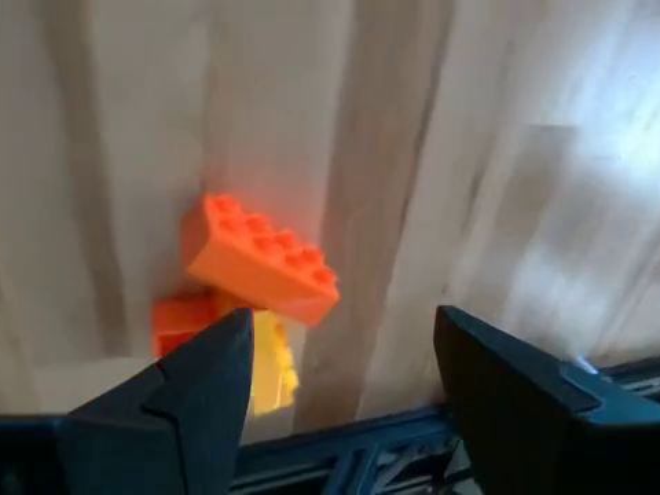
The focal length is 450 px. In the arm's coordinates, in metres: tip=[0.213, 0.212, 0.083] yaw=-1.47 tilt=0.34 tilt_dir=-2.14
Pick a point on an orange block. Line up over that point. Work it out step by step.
Orange block: pixel (250, 259)
Spot straight below the gripper: (273, 178)
Error right in the image ≈ -0.016 m
Error up in the image ≈ -0.016 m
Image right, in the arm's axes = (cos(yaw), sin(yaw)) = (cos(-1.47), sin(-1.47)) = (0.101, -0.995)
Image up, in the arm's axes = (-sin(yaw), cos(yaw)) = (0.995, 0.101)
Move = error right * image right + error up * image up = -0.016 * (0.101, -0.995) + (-0.016) * (0.995, 0.101) = (-0.018, 0.014) m
Target = tip + move = (0.213, 0.212) + (-0.018, 0.014) = (0.195, 0.226) m
Distance to move = sqrt((-0.018)^2 + 0.014^2) = 0.023 m
Already lined up (within 0.02 m)? 0.023 >= 0.02, so no
